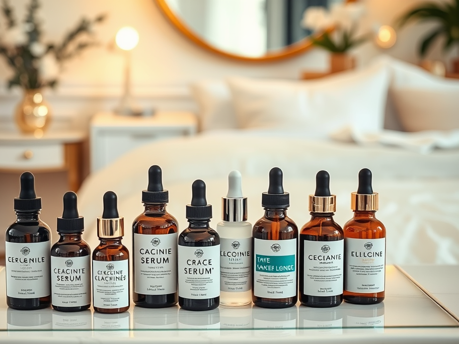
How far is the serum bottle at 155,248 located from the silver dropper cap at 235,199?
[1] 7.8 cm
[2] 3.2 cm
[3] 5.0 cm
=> [1] 7.8 cm
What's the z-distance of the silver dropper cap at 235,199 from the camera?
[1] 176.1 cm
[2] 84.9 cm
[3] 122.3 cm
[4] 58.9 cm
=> [2] 84.9 cm
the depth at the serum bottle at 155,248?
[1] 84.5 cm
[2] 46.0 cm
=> [1] 84.5 cm
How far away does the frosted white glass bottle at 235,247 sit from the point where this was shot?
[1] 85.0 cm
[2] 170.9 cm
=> [1] 85.0 cm
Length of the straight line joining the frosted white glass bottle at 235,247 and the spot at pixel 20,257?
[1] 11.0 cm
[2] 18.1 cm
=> [2] 18.1 cm
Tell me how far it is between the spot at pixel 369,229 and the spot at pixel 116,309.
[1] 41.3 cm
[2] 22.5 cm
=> [2] 22.5 cm
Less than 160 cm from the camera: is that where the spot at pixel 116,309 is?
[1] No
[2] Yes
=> [2] Yes
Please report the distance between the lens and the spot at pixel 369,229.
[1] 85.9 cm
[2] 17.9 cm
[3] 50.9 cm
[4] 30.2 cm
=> [1] 85.9 cm
